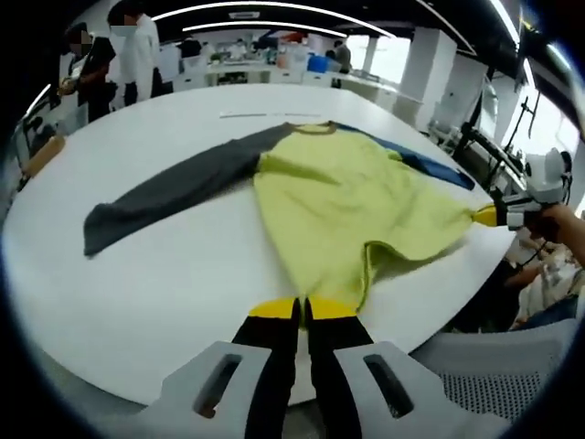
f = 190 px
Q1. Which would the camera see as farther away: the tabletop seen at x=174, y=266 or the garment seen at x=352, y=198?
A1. the garment

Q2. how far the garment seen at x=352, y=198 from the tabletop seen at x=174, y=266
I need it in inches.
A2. 9.2 inches

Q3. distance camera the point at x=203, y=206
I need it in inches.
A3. 8.9 inches

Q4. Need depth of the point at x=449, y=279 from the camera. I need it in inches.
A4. 7.4 inches

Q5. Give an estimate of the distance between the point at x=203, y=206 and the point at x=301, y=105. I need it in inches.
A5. 20.8 inches

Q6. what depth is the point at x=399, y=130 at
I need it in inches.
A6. 23.1 inches

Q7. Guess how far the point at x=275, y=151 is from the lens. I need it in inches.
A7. 12.9 inches

